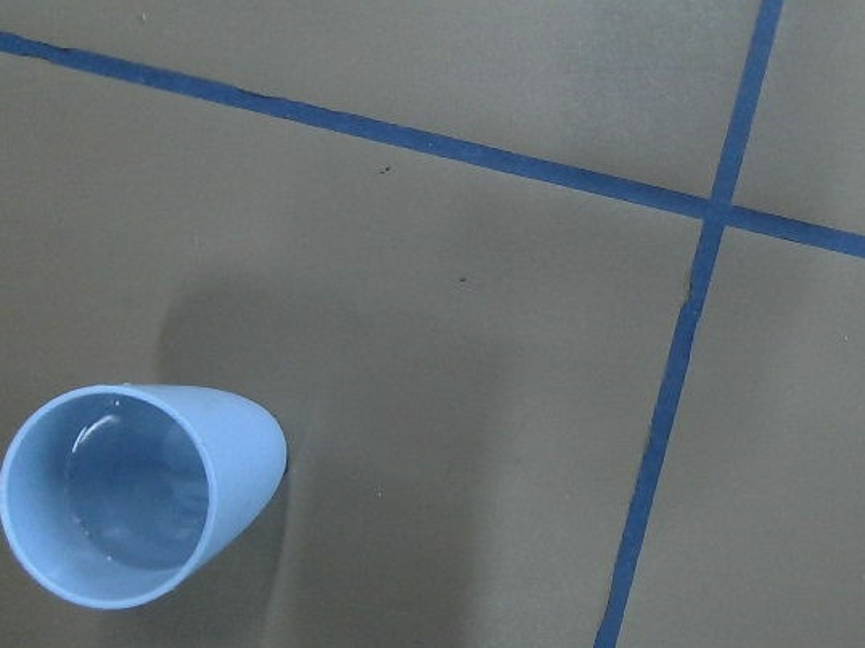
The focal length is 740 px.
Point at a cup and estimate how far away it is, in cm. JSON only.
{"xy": [131, 481], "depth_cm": 33.0}
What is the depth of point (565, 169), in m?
0.356
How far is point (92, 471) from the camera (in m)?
0.311
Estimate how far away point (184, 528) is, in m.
0.337
